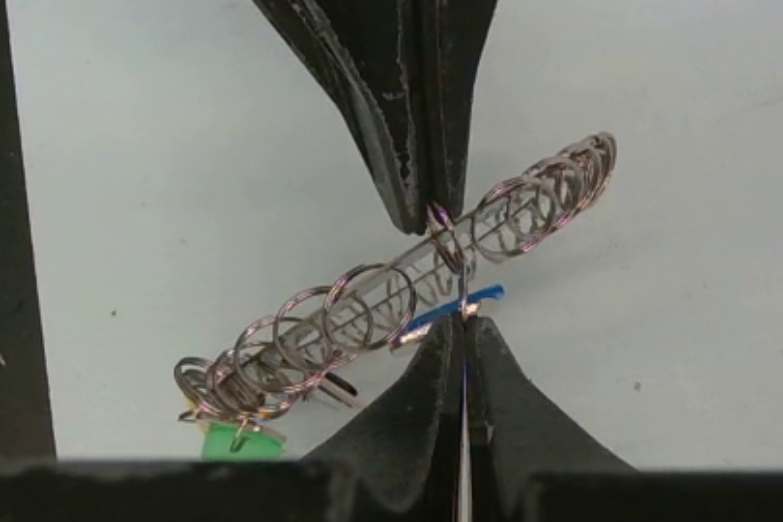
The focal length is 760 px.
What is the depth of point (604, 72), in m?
0.411
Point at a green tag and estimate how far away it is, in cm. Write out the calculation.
Location: (258, 445)
Edges: (203, 442), (281, 442)
Size in the image = 281 - 203 = 78 px
Real size: about 3.0 cm
Distance = focal length * real size / size in the image = 760 * 3.0 / 78 = 29.2 cm
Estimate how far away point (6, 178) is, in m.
0.315
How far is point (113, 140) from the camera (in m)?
0.328
